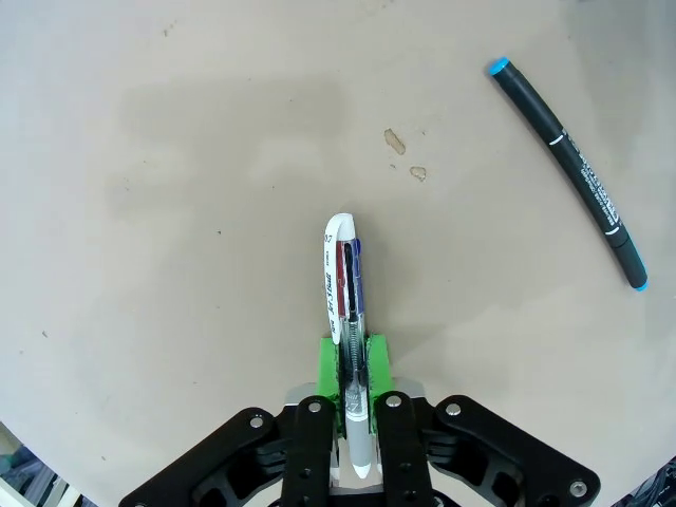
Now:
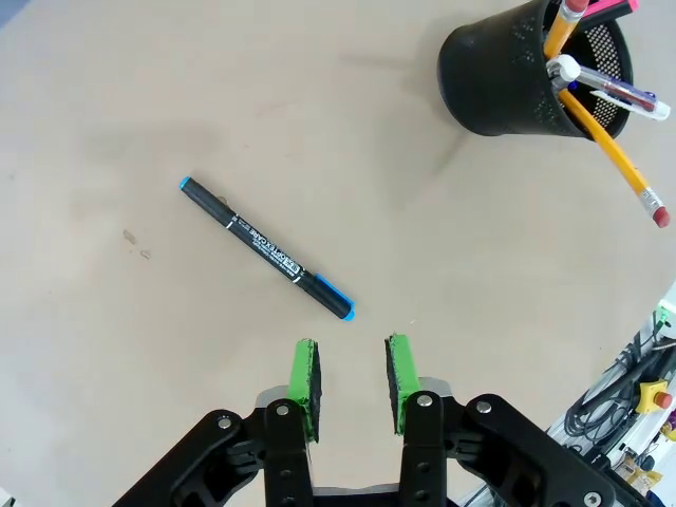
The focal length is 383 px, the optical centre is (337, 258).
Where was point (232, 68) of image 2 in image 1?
out of view
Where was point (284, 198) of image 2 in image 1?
[606, 118]
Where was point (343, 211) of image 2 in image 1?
[655, 150]
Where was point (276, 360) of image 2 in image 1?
[551, 342]
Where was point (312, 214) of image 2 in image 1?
[629, 147]
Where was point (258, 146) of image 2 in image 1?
[581, 42]
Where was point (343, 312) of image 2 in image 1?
[639, 282]
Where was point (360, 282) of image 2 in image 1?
[654, 243]
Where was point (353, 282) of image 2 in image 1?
[649, 242]
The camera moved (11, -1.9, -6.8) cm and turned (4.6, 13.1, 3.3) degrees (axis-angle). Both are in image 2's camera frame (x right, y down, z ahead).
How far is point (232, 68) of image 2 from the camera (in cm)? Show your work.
Match in image 1: out of view, so can't triangulate
Depth ~ 19.1 cm
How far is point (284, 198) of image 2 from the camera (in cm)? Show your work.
Match in image 1: (606, 118)
Lens distortion: too large to triangulate
Depth ~ 22.1 cm
